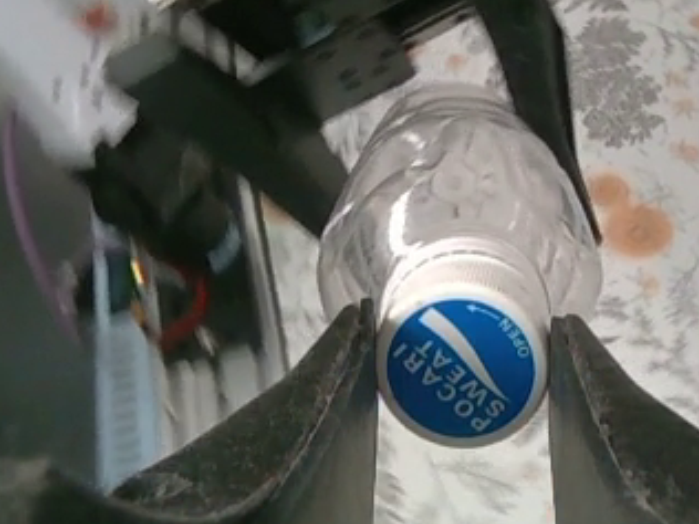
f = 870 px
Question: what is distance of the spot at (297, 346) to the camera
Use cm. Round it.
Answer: 61 cm.

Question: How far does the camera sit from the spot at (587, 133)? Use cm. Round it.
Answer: 64 cm.

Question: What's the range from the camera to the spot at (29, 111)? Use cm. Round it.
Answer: 54 cm.

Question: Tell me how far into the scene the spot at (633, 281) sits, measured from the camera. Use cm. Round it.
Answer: 56 cm.

